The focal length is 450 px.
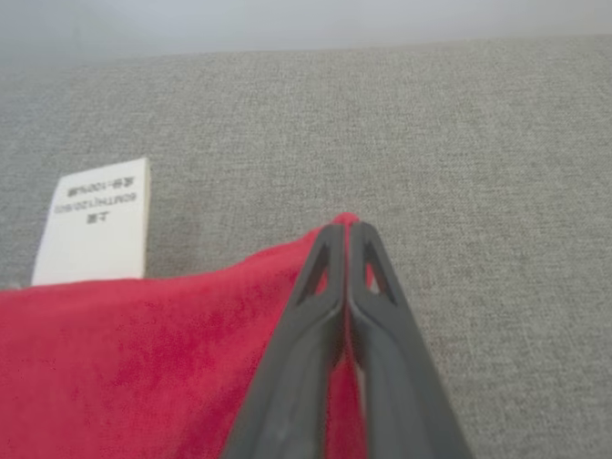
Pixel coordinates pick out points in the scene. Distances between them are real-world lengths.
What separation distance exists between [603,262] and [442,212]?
4.8cm

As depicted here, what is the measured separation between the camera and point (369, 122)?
169 mm

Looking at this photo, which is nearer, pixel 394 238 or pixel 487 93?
pixel 394 238

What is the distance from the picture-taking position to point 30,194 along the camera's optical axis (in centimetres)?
16.7

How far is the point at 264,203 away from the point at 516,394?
0.300 ft

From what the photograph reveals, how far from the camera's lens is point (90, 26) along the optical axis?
0.38 meters

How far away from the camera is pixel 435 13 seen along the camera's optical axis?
0.35 m

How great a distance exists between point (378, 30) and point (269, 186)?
26.4 cm

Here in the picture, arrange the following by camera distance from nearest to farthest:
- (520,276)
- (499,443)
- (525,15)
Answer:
1. (499,443)
2. (520,276)
3. (525,15)

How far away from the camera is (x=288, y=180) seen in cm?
15.3

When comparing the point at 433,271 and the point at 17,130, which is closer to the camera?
the point at 433,271

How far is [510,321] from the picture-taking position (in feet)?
0.36

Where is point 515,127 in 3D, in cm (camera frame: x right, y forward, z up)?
(7.8, 15.9, 3.8)

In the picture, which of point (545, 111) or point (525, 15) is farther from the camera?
point (525, 15)

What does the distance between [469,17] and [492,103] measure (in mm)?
222

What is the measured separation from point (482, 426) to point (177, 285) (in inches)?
3.54

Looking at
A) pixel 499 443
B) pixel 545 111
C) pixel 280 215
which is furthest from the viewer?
pixel 545 111

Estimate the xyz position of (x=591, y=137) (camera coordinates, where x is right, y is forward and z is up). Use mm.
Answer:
(104, 151, 34)

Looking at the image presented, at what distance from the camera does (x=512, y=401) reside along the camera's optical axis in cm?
9.9

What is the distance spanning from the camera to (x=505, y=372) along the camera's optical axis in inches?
4.08

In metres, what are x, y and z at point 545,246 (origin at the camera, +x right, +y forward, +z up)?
(0.070, 0.124, -0.005)

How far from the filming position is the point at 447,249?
0.13 metres

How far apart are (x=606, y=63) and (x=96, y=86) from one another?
233mm
